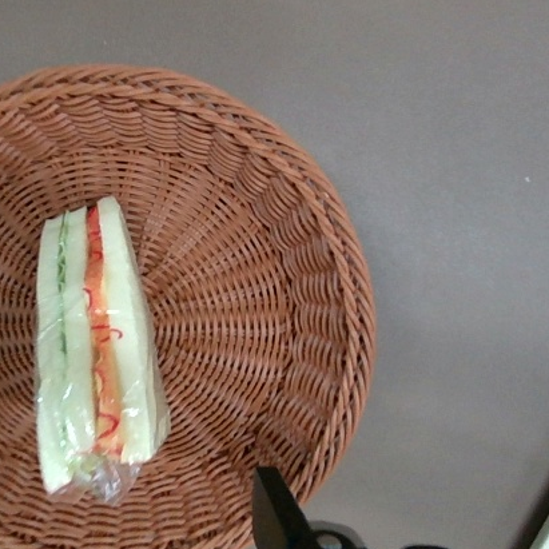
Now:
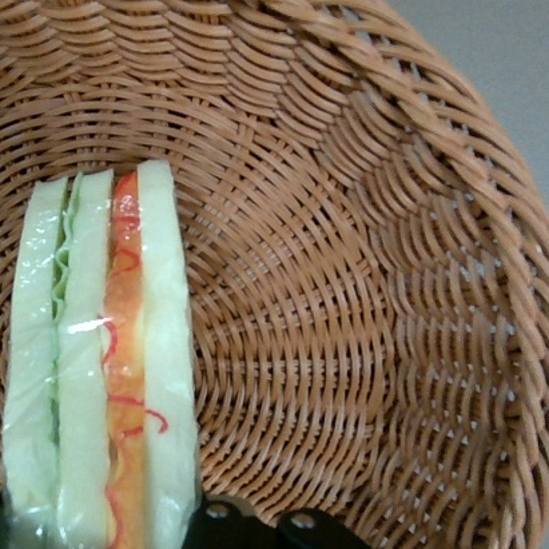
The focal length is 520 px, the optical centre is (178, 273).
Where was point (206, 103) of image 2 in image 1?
[137, 152]
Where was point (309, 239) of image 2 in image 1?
[216, 218]
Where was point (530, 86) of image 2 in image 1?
[323, 101]
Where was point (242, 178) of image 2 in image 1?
[168, 191]
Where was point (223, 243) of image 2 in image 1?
[166, 232]
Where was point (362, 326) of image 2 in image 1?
[262, 263]
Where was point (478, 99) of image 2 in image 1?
[273, 126]
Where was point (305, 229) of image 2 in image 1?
[212, 213]
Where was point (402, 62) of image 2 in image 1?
[232, 114]
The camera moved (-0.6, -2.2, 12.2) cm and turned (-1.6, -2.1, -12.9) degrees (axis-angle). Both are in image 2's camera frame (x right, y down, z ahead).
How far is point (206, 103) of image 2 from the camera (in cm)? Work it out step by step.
In image 1: (137, 152)
Lens distortion: small
Corrected for the turn = (137, 152) rotated by (1.6, 2.1, 12.9) degrees = (186, 133)
Shift in y = 133 - 103 = 30 px
Pixels from centre = 133 - 273 = -140 px
Depth = (focal length × move down - pixels from centre × move ahead) / shift = (520 × (-2.2) - (-140) × 12.2) / 30 = (-1144 - (-1708)) / 30 = 564 / 30 = 18.8 cm
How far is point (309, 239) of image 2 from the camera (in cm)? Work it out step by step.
In image 1: (216, 218)
Lens distortion: small
Corrected for the turn = (216, 218) rotated by (1.6, 2.1, 12.9) degrees = (248, 215)
Shift in x = 248 - 309 = -61 px
Pixels from centre = 248 - 178 = 70 px
Depth = (focal length × move right - pixels from centre × move ahead) / shift = (520 × (-0.6) - 70 × 12.2) / (-61) = (-312 - 854) / (-61) = -1166 / (-61) = 19.1 cm
